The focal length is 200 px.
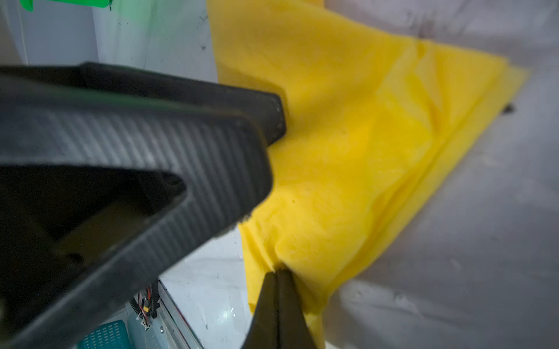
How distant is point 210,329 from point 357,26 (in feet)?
0.77

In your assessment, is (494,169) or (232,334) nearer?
(494,169)

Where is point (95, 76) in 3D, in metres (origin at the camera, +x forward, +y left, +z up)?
(0.073, 0.068, 0.033)

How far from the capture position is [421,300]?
0.211 ft

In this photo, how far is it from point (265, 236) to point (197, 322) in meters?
0.18

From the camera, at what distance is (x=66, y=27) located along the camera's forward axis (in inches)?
18.73

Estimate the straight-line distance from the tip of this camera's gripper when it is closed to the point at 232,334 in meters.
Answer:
0.10

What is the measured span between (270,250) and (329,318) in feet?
0.13

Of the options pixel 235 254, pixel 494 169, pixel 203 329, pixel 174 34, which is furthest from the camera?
pixel 203 329

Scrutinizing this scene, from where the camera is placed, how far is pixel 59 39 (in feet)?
1.55

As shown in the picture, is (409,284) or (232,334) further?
(232,334)

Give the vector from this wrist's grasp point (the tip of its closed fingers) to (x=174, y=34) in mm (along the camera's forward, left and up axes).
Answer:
(74, 86, 159)

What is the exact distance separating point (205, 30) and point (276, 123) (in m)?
0.11

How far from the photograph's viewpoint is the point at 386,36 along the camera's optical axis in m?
0.06

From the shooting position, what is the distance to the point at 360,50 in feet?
0.20

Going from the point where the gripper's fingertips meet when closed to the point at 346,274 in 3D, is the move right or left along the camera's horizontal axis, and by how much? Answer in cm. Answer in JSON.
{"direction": "right", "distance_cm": 2.9}

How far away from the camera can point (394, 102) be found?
5.7 cm

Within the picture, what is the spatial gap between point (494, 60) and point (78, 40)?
29.92 inches

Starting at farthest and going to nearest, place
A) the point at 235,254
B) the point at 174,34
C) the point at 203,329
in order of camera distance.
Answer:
the point at 203,329, the point at 174,34, the point at 235,254

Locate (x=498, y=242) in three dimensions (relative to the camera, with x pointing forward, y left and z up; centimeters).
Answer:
(5.1, -5.8, -1.8)

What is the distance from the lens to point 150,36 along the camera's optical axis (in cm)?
21.0

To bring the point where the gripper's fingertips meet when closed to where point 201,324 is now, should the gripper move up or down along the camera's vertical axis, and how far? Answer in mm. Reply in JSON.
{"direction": "down", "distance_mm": 96}

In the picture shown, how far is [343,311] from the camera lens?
3.33 inches

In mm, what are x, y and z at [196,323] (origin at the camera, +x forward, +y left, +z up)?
(206, 84, -153)

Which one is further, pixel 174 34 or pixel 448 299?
pixel 174 34

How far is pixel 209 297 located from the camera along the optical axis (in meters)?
0.18
